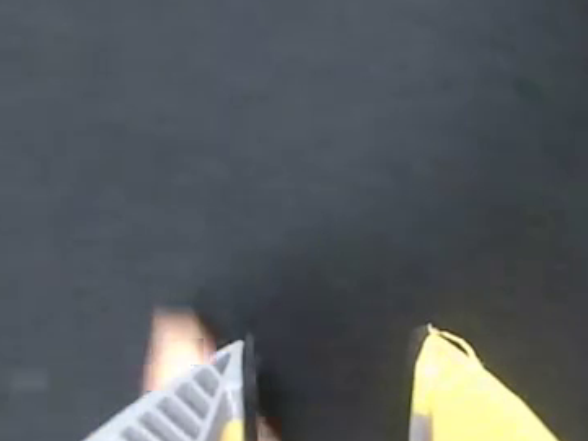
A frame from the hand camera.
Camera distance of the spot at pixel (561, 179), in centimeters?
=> 13.5 centimeters
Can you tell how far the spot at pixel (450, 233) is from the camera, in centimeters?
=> 13.2 centimeters
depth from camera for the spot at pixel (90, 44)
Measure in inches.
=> 4.7 inches
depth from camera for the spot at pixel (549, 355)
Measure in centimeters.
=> 13.8 centimeters
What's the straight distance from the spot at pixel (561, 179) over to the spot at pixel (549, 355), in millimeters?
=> 33 millimeters
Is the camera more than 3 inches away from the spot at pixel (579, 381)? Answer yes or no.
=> yes
